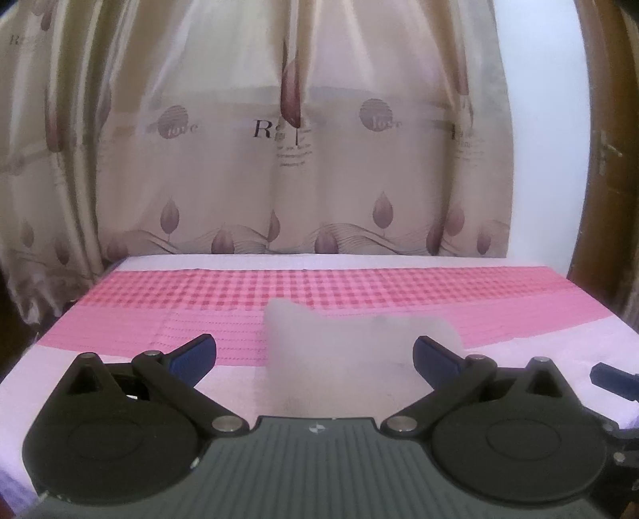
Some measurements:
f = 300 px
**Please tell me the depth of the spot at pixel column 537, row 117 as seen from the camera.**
22.9 in.

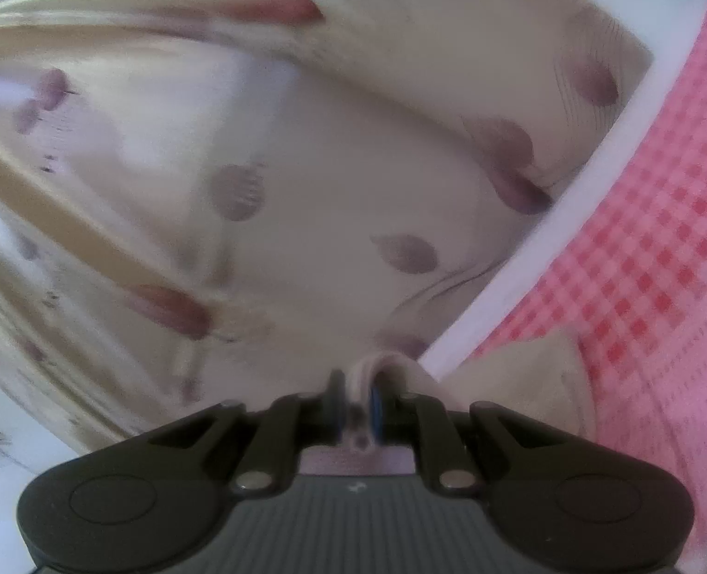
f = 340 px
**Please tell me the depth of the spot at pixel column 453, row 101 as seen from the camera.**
10.7 in.

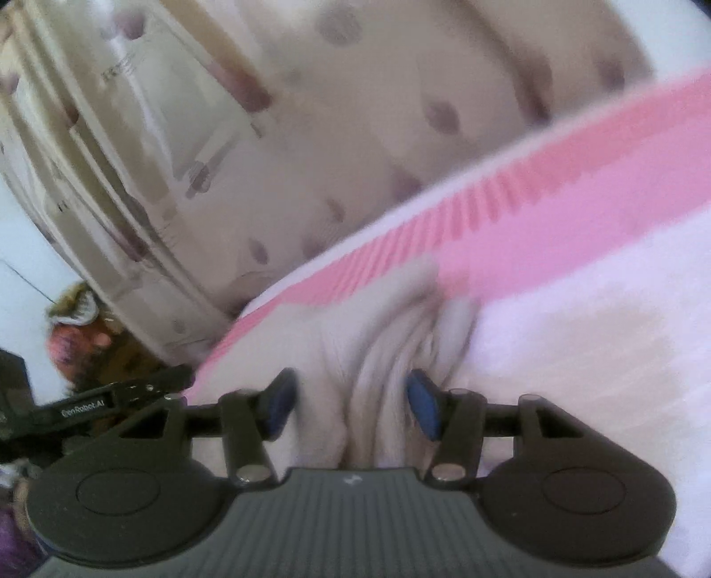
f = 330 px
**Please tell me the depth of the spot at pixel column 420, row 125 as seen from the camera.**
19.4 in.

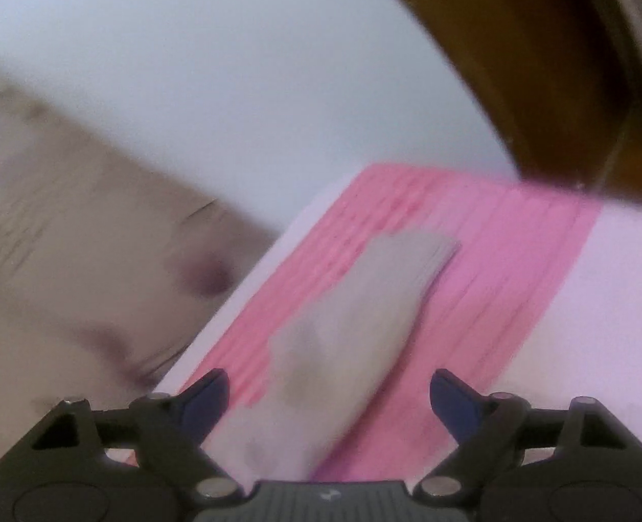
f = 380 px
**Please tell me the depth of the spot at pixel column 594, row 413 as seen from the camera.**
2.6 in.

